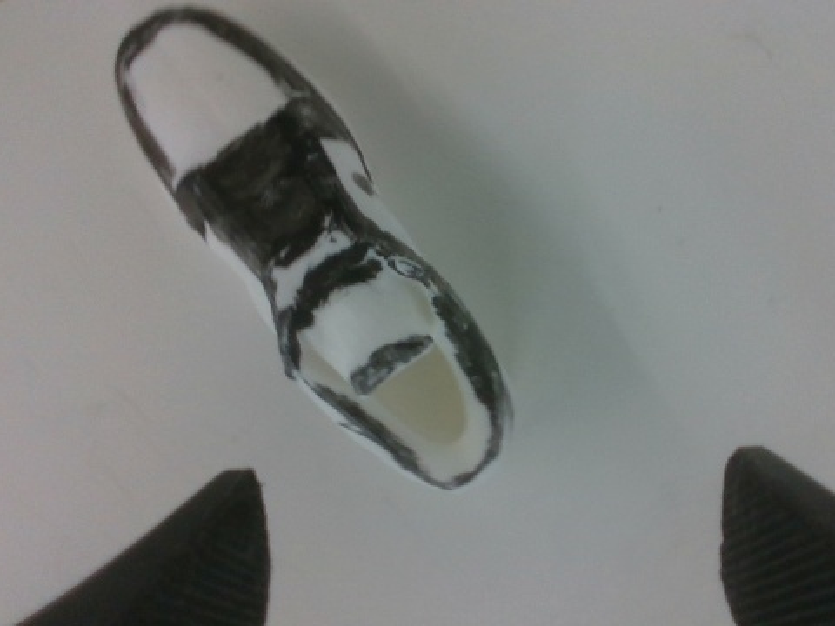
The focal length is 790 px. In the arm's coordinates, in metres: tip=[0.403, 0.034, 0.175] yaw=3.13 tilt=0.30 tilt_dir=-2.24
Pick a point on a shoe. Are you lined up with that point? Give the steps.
Shoe: pixel (315, 261)
Going straight down, the gripper lands at: (433, 387)
Gap right in the image ≈ -0.029 m
Gap up in the image ≈ 0.035 m
Image right, in the arm's axes = (cos(yaw), sin(yaw)) = (cos(3.13), sin(3.13)) = (-1.000, 0.012)
Image up, in the arm's axes = (-sin(yaw), cos(yaw)) = (-0.012, -1.000)
Move = gap right × image right + gap up × image up = -0.029 × (-1.000, 0.012) + 0.035 × (-0.012, -1.000) = (0.029, -0.035) m
Goal = tip + move = (0.403, 0.034) + (0.029, -0.035) = (0.432, -0.001) m
Distance to move = √(0.029² + (-0.035)²) = 0.045 m
Lined up (within 0.02 m)? 0.045 ≥ 0.02, so no
